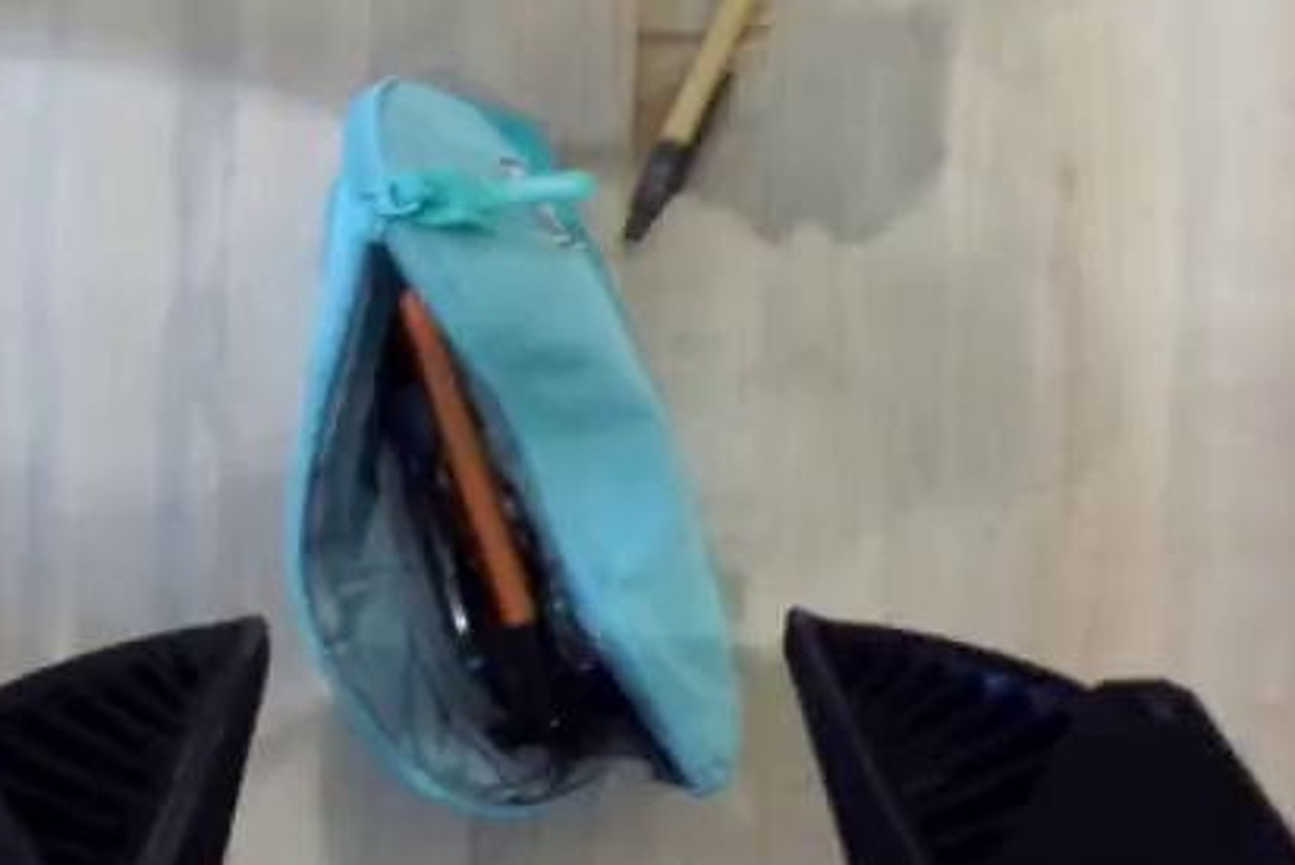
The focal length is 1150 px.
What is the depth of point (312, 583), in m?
0.307
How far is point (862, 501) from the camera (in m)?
0.386
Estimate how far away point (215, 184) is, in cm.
40.0
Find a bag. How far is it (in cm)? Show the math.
Location: (460, 250)
Endpoints: (355, 104), (566, 789)
Size in pixels = sqrt((566 - 355)^2 + (789 - 104)^2) = 717 px
Real size ≈ 20.5 cm
Distance from the camera = focal length * real size / size in pixels = 1150 * 20.5 / 717 = 32.9 cm
